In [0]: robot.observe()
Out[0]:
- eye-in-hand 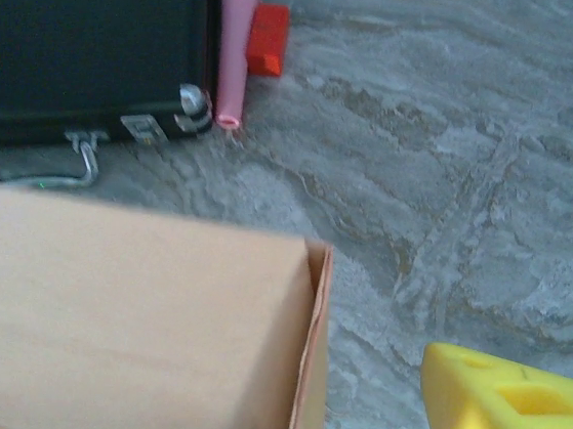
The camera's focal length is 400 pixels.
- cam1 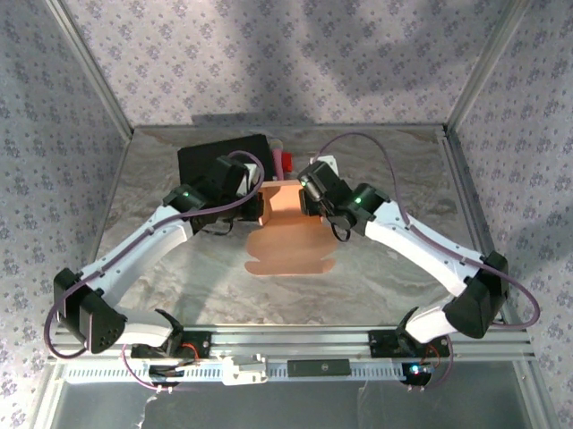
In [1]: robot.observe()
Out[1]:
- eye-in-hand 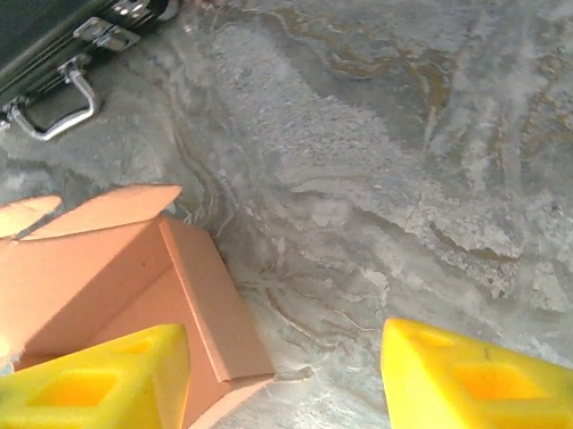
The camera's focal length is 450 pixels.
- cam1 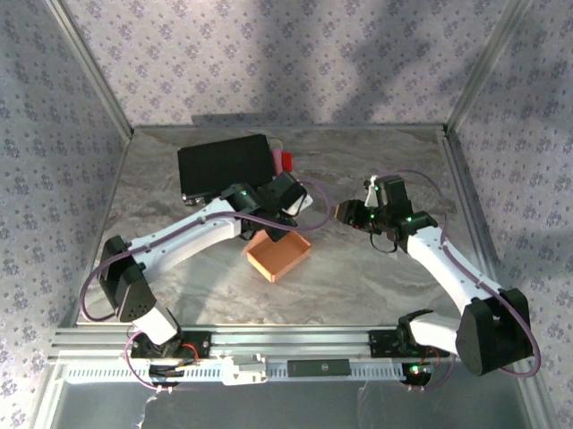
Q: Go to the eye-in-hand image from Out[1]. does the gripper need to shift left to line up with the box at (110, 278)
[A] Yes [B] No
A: [A]
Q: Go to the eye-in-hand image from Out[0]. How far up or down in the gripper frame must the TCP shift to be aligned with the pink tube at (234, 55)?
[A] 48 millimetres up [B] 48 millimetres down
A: [A]
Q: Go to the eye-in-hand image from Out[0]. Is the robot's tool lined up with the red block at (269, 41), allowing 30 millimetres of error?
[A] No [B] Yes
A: [A]
